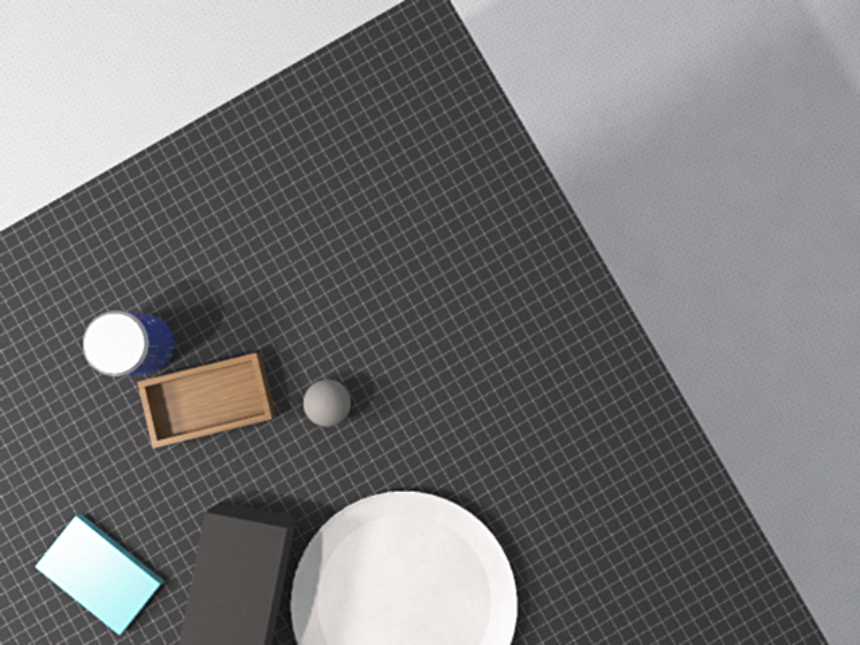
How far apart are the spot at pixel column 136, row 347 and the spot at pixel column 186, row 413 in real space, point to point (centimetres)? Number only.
13.4
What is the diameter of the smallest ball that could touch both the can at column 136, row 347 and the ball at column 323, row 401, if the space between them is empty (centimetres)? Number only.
17.6
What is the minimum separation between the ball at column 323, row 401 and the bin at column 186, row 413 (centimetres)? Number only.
4.1
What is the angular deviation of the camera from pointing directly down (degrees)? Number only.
2
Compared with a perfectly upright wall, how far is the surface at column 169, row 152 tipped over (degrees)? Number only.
90
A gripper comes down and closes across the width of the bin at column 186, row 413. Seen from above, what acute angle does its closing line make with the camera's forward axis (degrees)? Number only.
14
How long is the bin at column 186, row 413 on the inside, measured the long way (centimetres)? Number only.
13.4
